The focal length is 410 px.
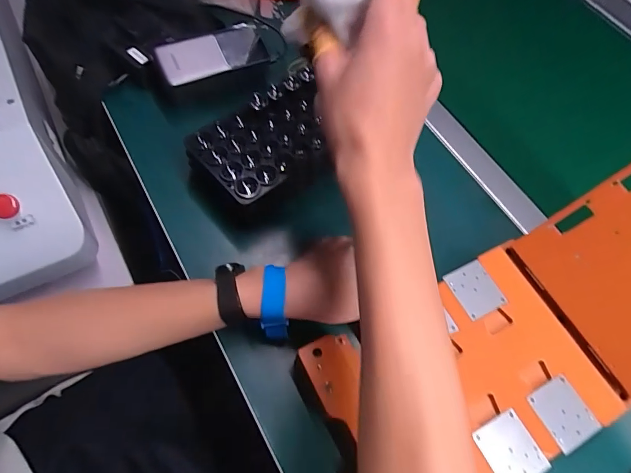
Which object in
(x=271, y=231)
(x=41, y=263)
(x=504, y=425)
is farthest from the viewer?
(x=41, y=263)

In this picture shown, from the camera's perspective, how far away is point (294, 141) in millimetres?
416

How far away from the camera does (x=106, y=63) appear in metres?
0.465

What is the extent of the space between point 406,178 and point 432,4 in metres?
0.809

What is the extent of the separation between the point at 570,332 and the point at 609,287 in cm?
5.2

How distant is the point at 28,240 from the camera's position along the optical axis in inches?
19.35

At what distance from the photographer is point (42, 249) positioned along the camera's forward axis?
499mm

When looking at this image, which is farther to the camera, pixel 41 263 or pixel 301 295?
pixel 41 263

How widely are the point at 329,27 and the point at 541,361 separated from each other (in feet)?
1.077

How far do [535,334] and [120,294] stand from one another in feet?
1.222

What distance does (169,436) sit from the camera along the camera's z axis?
1.582 feet

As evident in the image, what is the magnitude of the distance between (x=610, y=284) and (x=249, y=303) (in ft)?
1.017

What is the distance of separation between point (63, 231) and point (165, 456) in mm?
300

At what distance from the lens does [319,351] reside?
13.58 inches

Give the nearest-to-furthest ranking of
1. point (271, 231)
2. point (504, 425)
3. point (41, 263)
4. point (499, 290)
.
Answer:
1. point (504, 425)
2. point (499, 290)
3. point (271, 231)
4. point (41, 263)

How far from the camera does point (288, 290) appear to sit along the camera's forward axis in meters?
0.342

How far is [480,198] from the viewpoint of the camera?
1.771 ft

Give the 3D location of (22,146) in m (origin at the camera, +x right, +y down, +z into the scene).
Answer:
(-0.345, -0.106, 0.470)

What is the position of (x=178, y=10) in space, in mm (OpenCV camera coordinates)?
(-180, -297, 526)

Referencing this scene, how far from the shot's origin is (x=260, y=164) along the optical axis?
0.399m

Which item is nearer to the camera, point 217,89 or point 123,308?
point 123,308

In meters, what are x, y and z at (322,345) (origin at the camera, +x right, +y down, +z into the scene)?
(0.006, 0.093, 0.347)

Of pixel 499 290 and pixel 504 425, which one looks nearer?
pixel 504 425
